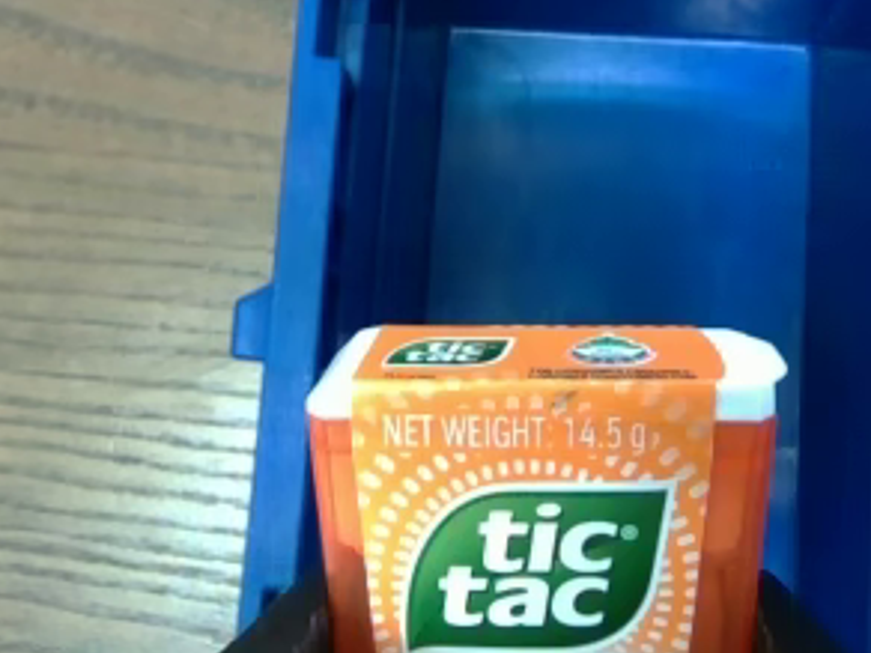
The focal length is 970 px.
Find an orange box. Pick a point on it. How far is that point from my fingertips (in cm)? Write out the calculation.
Where the fingertips would meet: at (525, 632), depth ≈ 9.6 cm
Orange box: at (538, 454), depth ≈ 7.6 cm
Ahead = object depth − fingertip depth = 7.6 − 9.6 = -2.0 cm
Right of the fingertips ≈ 0.1 cm
Down from the fingertips ≈ -2.2 cm
Distance = √(ahead² + right² + down²) = √((-2.0)² + 0.1² + (-2.2)²) = 3.0 cm
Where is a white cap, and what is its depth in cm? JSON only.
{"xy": [753, 362], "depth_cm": 7.8}
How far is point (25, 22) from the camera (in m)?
0.226
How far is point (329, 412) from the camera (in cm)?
7.6
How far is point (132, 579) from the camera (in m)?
0.206
